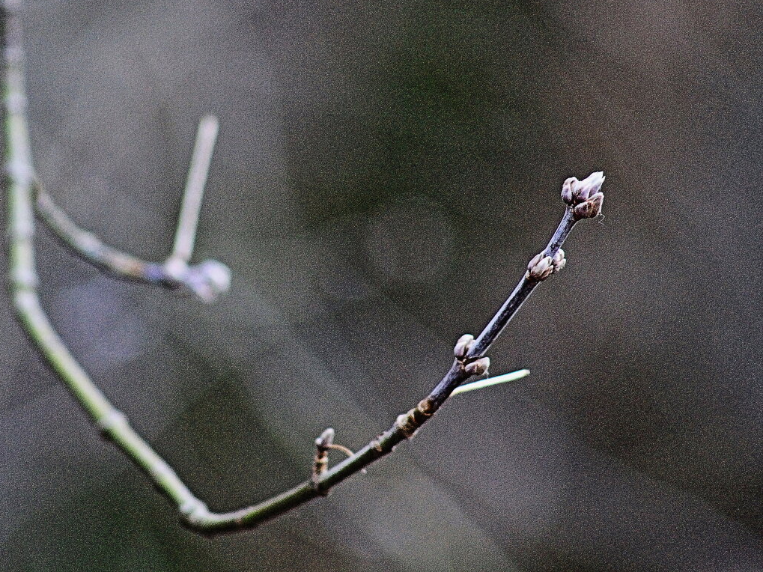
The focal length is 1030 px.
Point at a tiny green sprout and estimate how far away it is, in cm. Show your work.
Position in the image: (490, 382)
Edges: (451, 392), (529, 370)
Size in the image = √((529 − 451)² + (392 − 370)²) = 81 px
Actual size ≈ 1.6 cm
Depth = focal length × actual size ÷ size in the image = 1030 × 1.6 ÷ 81 = 20.3 cm
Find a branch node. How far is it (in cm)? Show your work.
Position in the image: (322, 454)
Edges: (314, 487), (327, 428)
Size in the image = √((327 − 314)² + (487 − 428)²) = 60 px
Actual size ≈ 1.4 cm
Depth = focal length × actual size ÷ size in the image = 1030 × 1.4 ÷ 60 = 24.0 cm
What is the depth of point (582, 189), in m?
0.191
